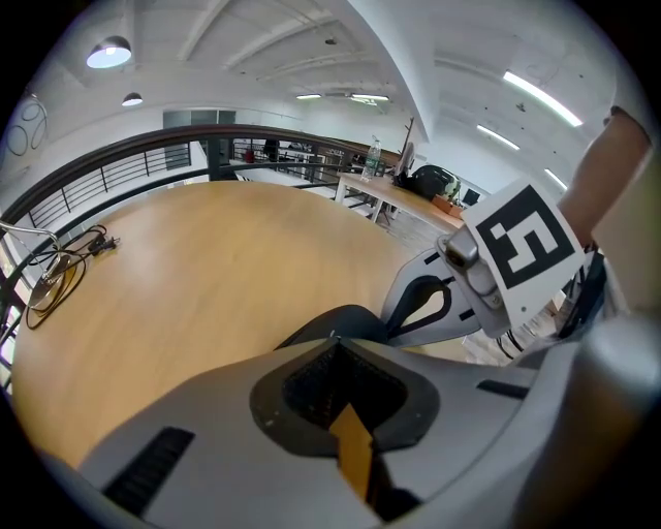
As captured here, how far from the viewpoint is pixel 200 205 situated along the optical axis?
333 millimetres

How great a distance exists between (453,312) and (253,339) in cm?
20.2

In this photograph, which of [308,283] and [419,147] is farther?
[419,147]

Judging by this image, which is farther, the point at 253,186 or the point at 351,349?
the point at 253,186

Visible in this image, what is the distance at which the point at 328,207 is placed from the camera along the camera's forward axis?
481mm

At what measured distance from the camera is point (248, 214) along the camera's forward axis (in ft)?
1.113

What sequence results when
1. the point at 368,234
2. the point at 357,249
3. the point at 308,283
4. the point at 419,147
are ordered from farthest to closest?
1. the point at 419,147
2. the point at 368,234
3. the point at 357,249
4. the point at 308,283

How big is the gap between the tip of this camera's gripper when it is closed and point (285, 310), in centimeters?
10.2

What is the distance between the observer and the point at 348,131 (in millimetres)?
4558

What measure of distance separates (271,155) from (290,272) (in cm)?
488.1

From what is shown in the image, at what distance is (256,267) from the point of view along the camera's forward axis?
224 mm

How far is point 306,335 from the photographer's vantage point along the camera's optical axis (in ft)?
0.444

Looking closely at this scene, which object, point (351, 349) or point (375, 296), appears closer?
point (351, 349)

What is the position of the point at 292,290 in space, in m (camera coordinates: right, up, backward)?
(-0.059, -0.038, -0.209)

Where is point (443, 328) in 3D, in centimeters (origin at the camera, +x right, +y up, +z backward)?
(10.1, -6.1, -12.3)

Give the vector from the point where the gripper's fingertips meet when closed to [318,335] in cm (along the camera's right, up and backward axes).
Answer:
(-2.3, -1.2, -2.4)

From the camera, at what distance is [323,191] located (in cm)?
230.4

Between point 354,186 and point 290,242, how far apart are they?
95.9 cm

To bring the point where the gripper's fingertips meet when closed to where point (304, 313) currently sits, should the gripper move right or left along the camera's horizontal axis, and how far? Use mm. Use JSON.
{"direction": "left", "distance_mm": 47}

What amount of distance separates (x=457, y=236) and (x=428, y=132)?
536.4 cm

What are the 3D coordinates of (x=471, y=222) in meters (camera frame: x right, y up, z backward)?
(0.106, 0.032, -0.097)

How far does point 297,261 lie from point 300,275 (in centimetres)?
3.1

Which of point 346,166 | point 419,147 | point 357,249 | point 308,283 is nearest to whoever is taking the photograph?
point 308,283

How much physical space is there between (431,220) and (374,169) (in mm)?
615

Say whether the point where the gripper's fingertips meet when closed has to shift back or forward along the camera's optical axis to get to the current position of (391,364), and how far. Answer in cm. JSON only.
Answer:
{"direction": "back", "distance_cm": 4.1}

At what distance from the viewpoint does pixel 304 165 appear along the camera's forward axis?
3.725ft

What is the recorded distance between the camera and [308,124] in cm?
467.6
